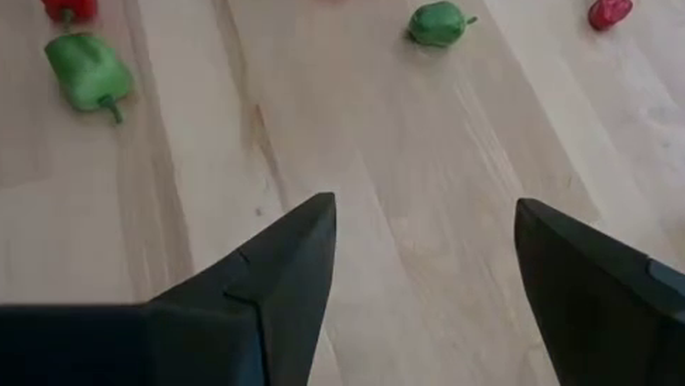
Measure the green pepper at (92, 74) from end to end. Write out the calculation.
Real size ≈ 4.3 cm
Opposite edges: (72, 34), (116, 122)
Apparent size = √((116 − 72)² + (122 − 34)²) = 98 px
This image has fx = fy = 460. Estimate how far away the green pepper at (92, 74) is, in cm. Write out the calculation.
Distance = focal length × real size / apparent size = 460 × 4.3 / 98 = 20.2 cm
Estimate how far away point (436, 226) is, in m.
0.248
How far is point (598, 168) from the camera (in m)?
0.311
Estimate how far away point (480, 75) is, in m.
0.312
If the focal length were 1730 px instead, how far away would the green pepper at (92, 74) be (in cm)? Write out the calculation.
Distance = focal length × real size / apparent size = 1730 × 4.3 / 98 = 75.9 cm
